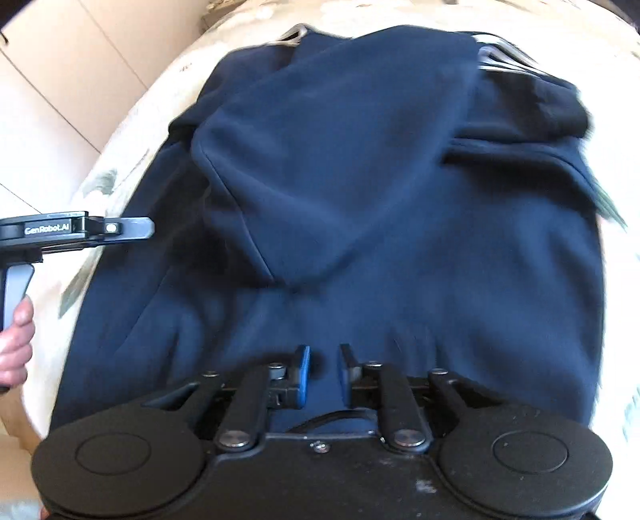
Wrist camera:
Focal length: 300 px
Prompt: I need the actual distance from pixel (282,312) to pixel (213,303), not the on-screen one.
Response: A string stretched from pixel (282,312) to pixel (213,303) would measure 6.3 cm.

Prompt: Next: pixel (404,403) or pixel (259,303), which is closer to the camera?
Response: Checking pixel (404,403) against pixel (259,303), the one with less depth is pixel (404,403).

Prompt: Checking: how far is pixel (213,303) from my camera right now?
Response: From the look of it, pixel (213,303) is 22.0 cm from the camera.

Prompt: Could you estimate how far pixel (282,312) is from the camera?
Response: Relative to the camera, pixel (282,312) sits at a depth of 19.7 cm.

Prompt: Camera distance of pixel (220,304)?
Response: The camera depth at pixel (220,304) is 21.7 cm.

Prompt: Tell me the distance between the camera and pixel (449,143).
Response: The photo places pixel (449,143) at a depth of 21.5 cm.

Prompt: How far does pixel (281,104) lie from the point of view of this shot?
Response: The depth of pixel (281,104) is 22.3 cm.

Prompt: Quick check: how far is pixel (449,143) from pixel (281,104)?
Response: Measured in 3D, the distance from pixel (449,143) to pixel (281,104) is 14.8 cm.

